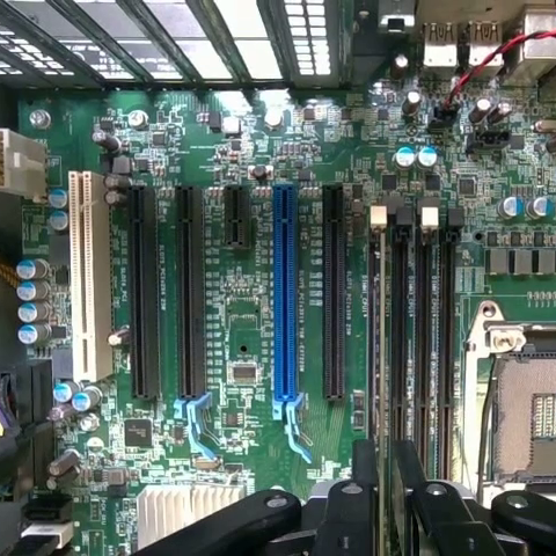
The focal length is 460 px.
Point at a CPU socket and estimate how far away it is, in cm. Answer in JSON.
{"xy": [551, 410], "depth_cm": 20.1}
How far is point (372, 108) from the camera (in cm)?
19.6
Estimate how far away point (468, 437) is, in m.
0.201
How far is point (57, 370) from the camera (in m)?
0.198
